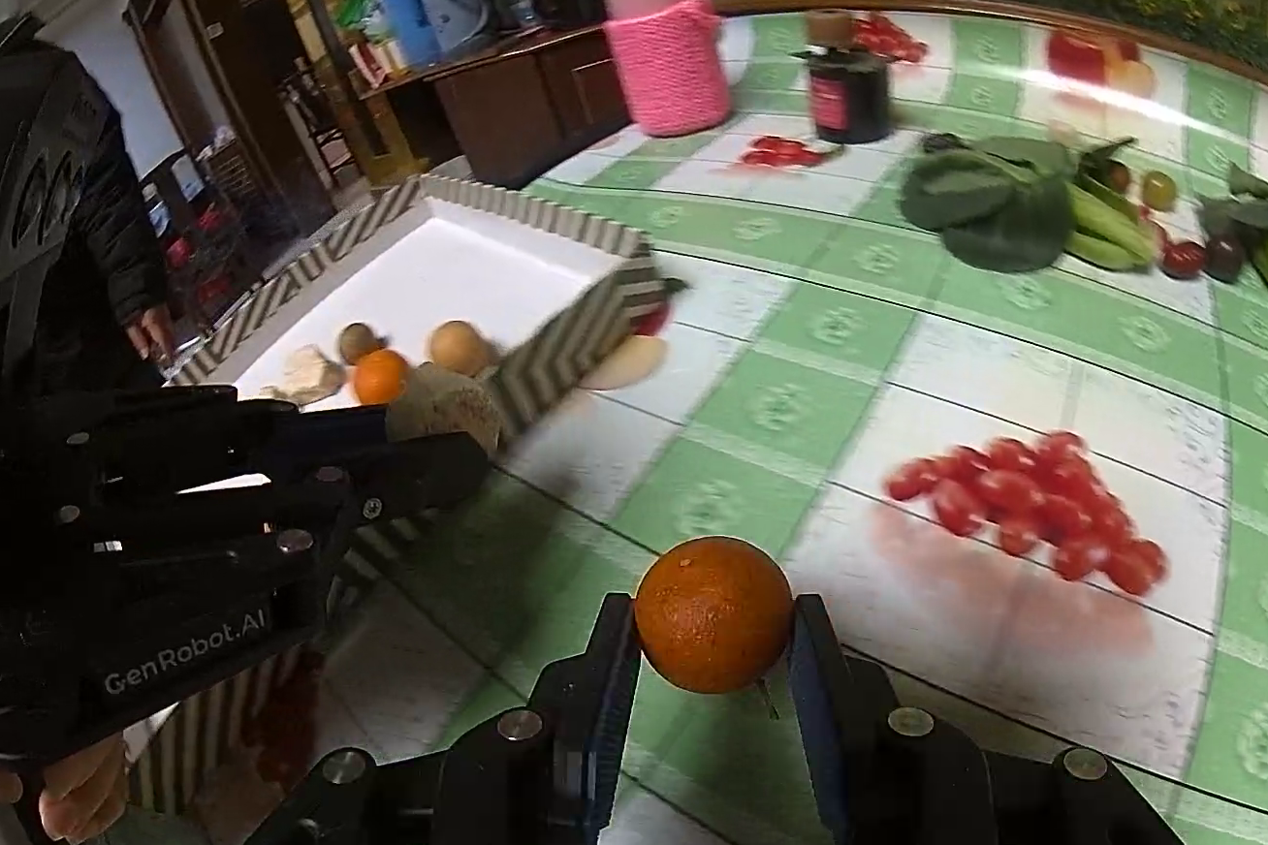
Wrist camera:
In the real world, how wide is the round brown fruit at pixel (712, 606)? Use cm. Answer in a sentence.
The round brown fruit at pixel (712, 606) has a width of 2.9 centimetres.

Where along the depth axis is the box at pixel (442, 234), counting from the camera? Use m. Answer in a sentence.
In camera coordinates, the box at pixel (442, 234) has a depth of 0.339 metres.

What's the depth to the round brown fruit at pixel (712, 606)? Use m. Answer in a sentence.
Along the camera's viewing axis, the round brown fruit at pixel (712, 606) is 0.104 metres out.

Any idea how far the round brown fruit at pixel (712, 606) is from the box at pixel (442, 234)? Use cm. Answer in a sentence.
Measured in 3D, the distance from the round brown fruit at pixel (712, 606) to the box at pixel (442, 234) is 33.7 centimetres.

